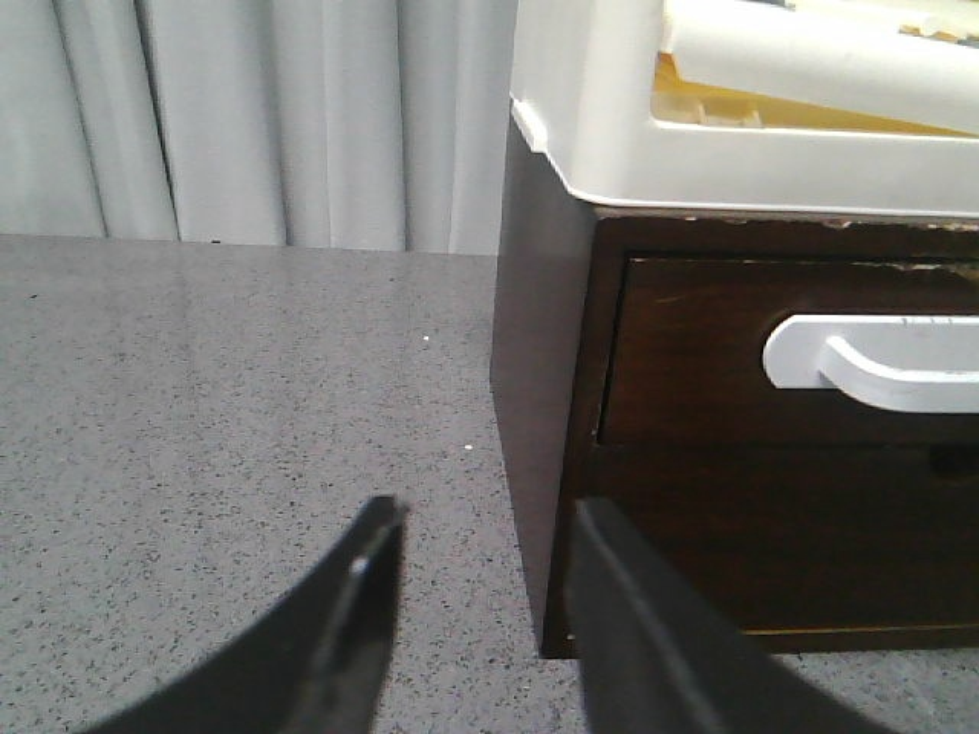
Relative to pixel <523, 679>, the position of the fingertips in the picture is higher.
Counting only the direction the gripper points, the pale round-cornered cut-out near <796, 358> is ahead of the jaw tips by 15.9 centimeters.
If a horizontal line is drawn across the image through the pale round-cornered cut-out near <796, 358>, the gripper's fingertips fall below it.
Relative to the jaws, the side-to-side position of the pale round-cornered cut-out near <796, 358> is 11.5 centimeters to the right.
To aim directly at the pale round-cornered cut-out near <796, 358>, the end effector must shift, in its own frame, down.
